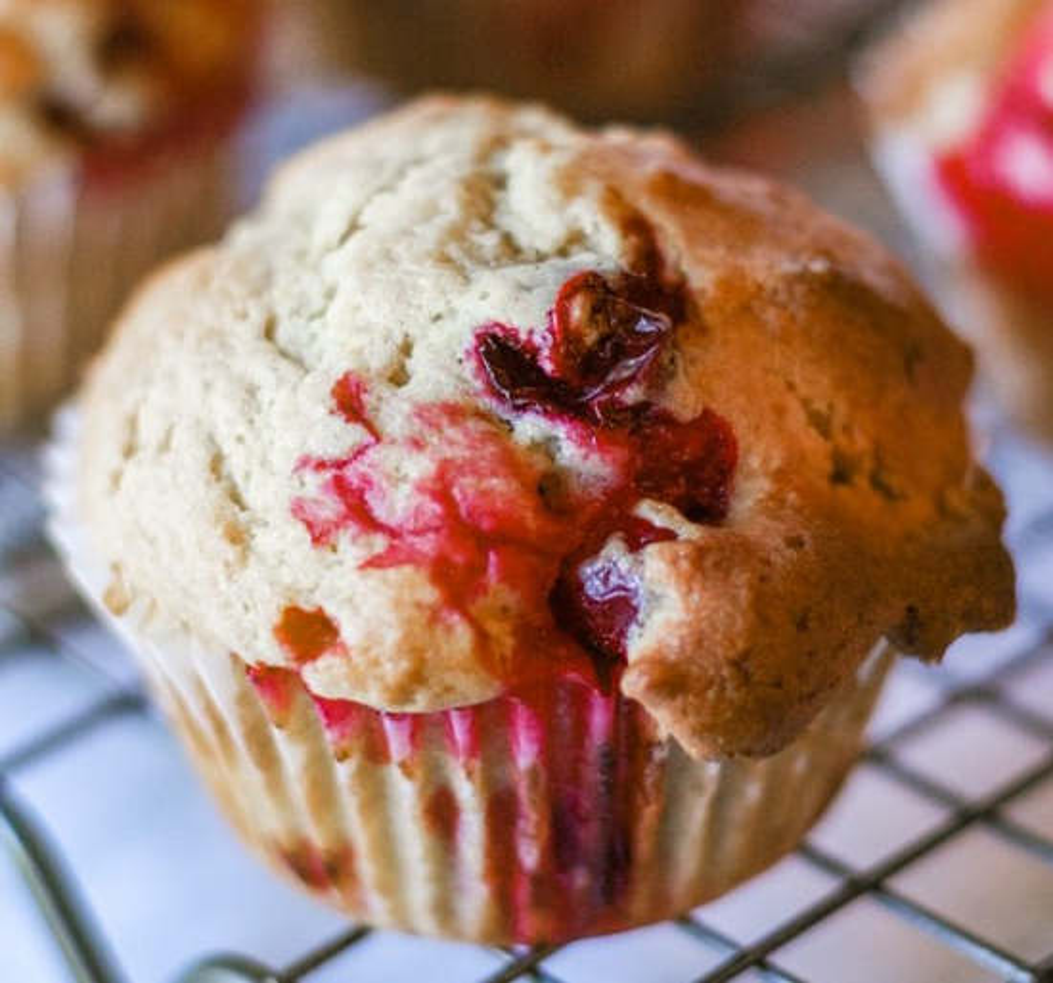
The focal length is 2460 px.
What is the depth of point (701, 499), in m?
0.19
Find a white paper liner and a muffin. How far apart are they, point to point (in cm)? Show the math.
White paper liner: pixel (512, 761), depth ~ 18.8 cm
Muffin: pixel (525, 520), depth ~ 17.9 cm
Offset across the image ~ 1.9 cm
Depth offset = 18.8 - 17.9 = 0.9 cm
Total distance = sqrt(offset across the image**2 + depth offset**2) = sqrt(1.9**2 + 0.9**2) = 2.1 cm
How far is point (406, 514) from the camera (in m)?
0.18
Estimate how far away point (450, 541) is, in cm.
17.8
